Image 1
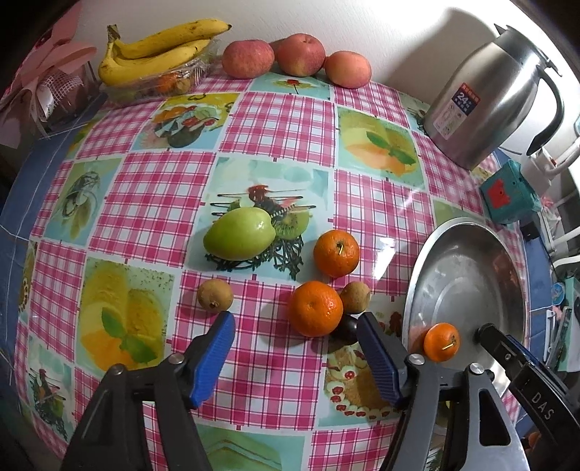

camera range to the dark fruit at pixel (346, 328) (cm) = 15
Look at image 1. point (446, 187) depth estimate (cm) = 24
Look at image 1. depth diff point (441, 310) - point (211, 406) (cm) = 5
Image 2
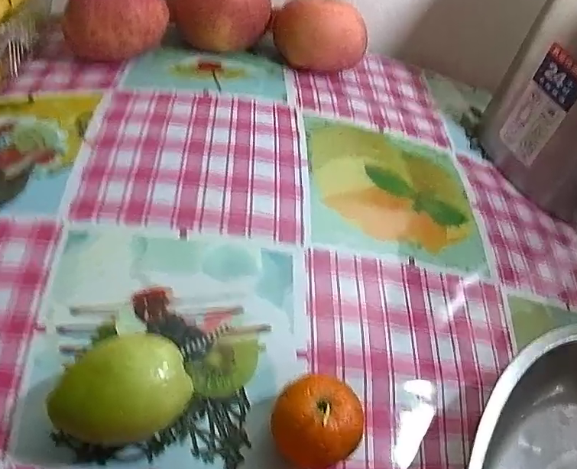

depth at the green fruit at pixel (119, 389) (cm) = 15
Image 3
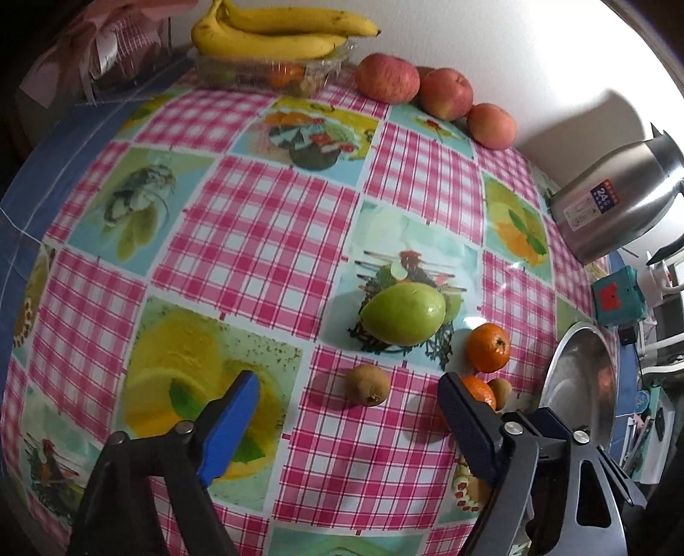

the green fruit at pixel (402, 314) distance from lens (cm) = 15
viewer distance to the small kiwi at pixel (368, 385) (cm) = 14
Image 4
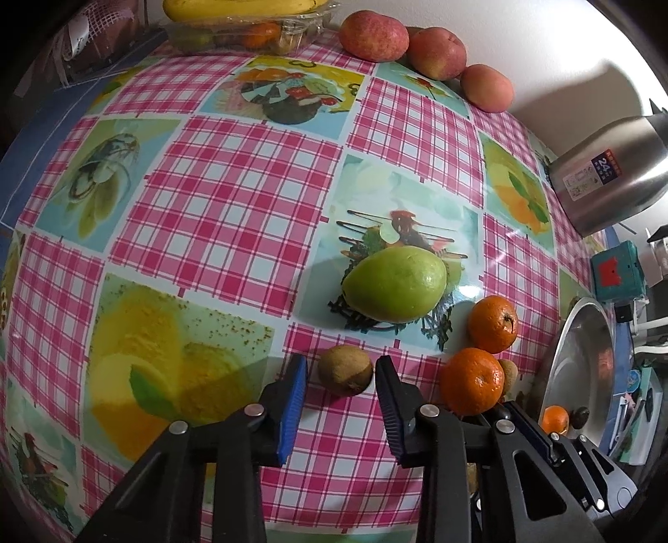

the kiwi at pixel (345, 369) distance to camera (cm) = 12
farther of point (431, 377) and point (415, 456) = point (431, 377)
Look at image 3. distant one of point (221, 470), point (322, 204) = point (322, 204)
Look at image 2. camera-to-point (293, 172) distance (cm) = 28
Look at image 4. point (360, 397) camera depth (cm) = 13
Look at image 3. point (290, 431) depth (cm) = 14
